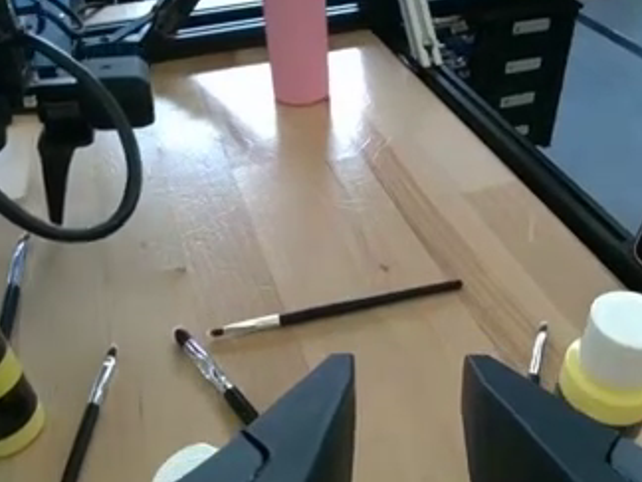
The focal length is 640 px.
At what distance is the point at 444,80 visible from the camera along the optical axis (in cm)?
56.7

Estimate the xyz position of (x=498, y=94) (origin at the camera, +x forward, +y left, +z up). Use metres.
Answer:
(0.747, -0.207, 0.170)

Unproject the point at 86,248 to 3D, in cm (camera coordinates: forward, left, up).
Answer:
(40.7, 14.7, -0.5)

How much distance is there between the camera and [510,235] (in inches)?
15.74

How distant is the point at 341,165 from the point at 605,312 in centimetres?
28.4

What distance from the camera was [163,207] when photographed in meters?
0.438

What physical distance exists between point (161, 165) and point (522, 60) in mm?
451

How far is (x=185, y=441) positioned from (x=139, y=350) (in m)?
0.066

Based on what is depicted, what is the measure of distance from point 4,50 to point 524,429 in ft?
0.993

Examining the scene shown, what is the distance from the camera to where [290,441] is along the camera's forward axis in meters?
0.071

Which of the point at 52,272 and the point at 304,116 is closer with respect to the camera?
the point at 52,272

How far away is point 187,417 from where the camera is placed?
304 millimetres

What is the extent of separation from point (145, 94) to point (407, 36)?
329mm

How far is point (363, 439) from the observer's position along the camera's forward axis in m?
0.289

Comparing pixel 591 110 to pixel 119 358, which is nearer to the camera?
pixel 119 358

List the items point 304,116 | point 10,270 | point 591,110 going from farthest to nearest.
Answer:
point 591,110
point 304,116
point 10,270

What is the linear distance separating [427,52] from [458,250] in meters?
0.270

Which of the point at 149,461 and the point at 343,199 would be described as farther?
the point at 343,199

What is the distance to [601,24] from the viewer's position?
286.8 centimetres

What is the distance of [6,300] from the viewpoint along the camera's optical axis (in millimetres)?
367

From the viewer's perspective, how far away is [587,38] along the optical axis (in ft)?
9.055

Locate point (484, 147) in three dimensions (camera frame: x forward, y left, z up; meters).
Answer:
(0.484, -0.124, 0.070)

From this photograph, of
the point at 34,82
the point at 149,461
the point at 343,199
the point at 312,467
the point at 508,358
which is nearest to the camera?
the point at 312,467
